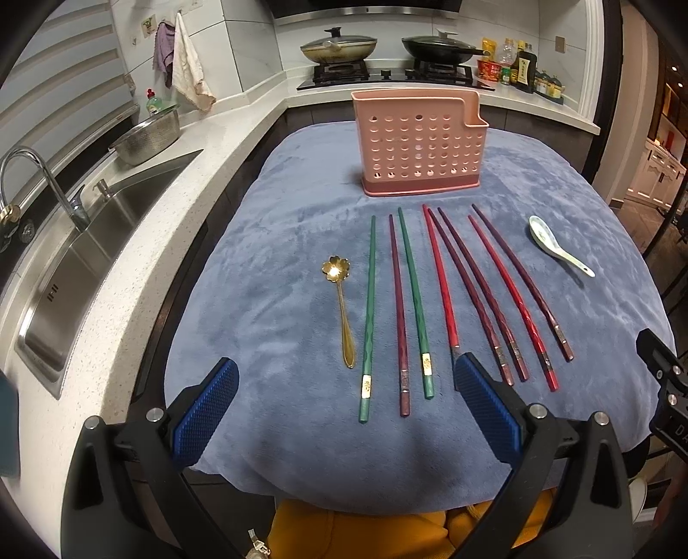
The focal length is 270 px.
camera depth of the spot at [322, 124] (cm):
61.8
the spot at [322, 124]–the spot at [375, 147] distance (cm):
40.3
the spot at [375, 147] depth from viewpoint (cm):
31.0
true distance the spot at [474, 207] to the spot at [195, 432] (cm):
37.3
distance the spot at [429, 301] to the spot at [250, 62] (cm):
105.4
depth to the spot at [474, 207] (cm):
32.2
